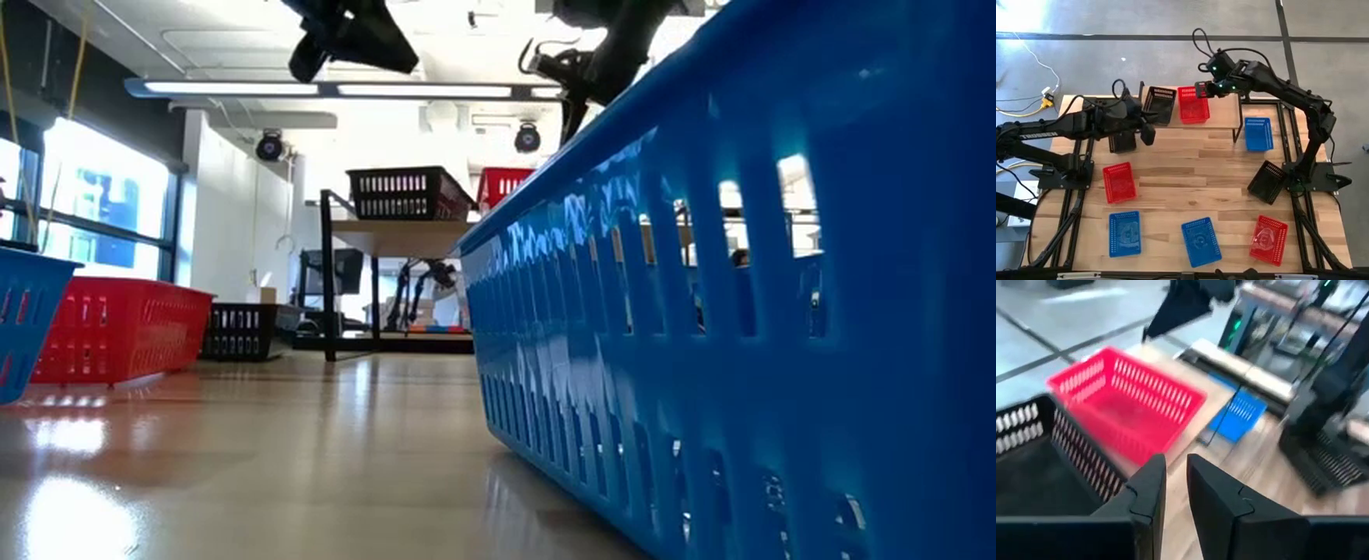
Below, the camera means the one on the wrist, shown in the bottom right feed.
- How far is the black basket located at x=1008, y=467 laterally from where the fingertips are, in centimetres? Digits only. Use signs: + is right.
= -16.3
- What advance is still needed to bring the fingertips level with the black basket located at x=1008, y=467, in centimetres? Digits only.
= 12.9
